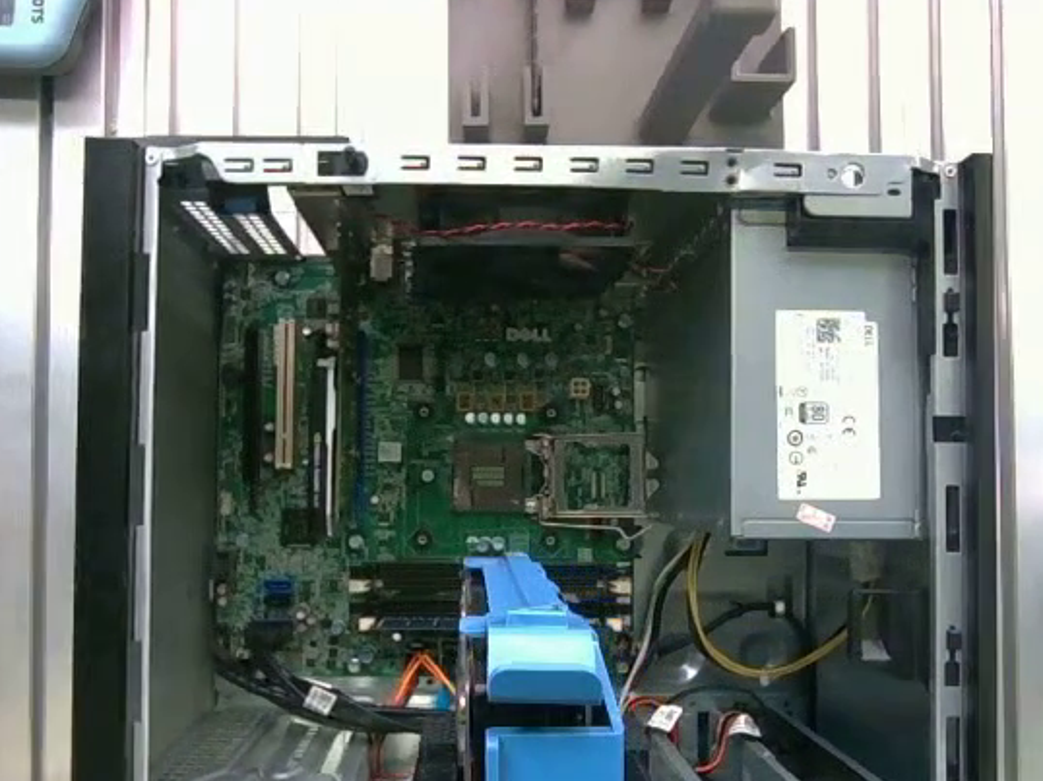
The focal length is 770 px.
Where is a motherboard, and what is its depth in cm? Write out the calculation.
Location: (410, 433)
Edges: (219, 465), (643, 476)
Apparent size = √((643 - 219)² + (476 - 465)²) = 424 px
Real size ≈ 24.4 cm
Distance = focal length × real size / apparent size = 770 × 24.4 / 424 = 44.3 cm
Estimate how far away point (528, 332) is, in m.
0.455
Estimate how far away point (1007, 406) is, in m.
0.478
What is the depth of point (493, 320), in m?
0.453
